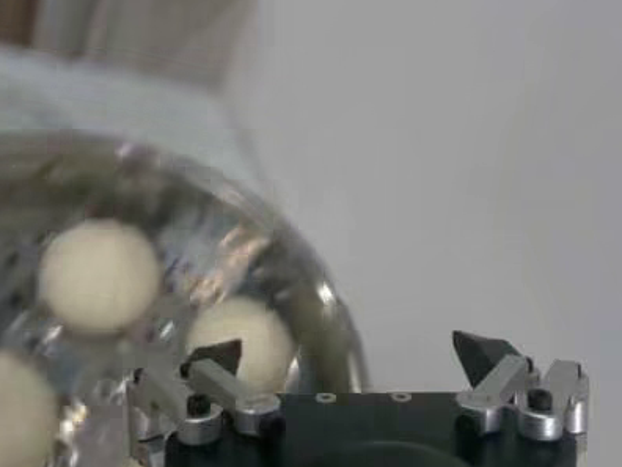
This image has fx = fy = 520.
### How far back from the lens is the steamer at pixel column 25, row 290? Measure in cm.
~34 centimeters

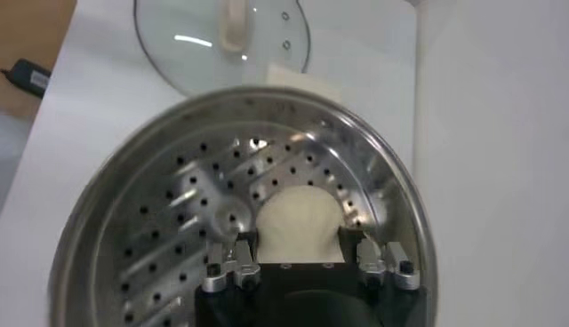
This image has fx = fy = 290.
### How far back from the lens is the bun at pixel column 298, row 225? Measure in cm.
~22 centimeters

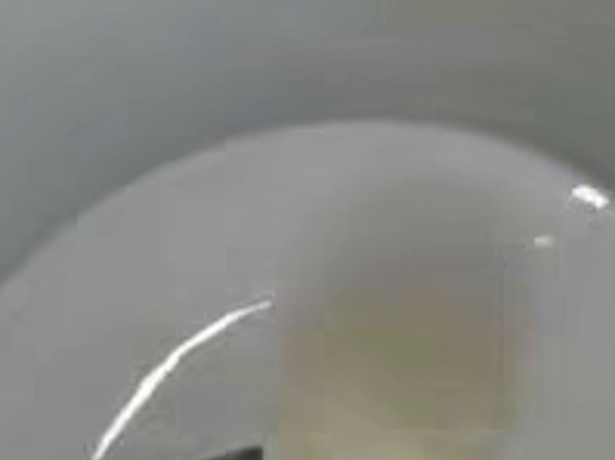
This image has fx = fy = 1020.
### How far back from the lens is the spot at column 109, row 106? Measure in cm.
~34 centimeters

